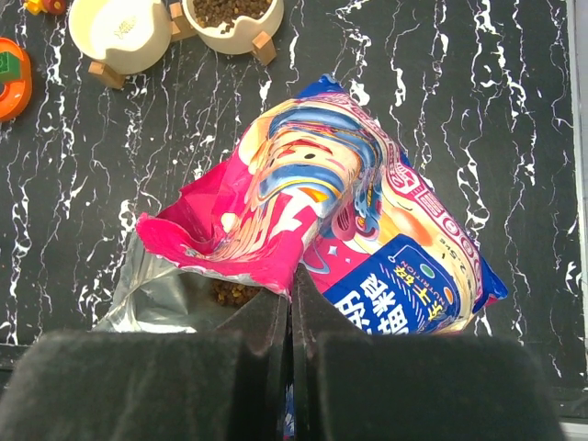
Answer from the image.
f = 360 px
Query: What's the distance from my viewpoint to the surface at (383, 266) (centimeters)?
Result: The depth is 19.2 centimeters.
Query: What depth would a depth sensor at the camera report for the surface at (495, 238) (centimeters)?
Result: 42.7 centimeters or so.
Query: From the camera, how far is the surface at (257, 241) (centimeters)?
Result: Approximately 15.0 centimeters.
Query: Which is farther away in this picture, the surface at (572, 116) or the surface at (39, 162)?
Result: That's the surface at (39, 162).
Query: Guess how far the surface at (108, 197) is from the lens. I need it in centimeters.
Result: The depth is 49.3 centimeters.
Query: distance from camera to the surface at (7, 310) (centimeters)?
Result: 49.0 centimeters, roughly.
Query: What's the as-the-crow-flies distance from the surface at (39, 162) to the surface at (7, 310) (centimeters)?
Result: About 21.1 centimeters apart.
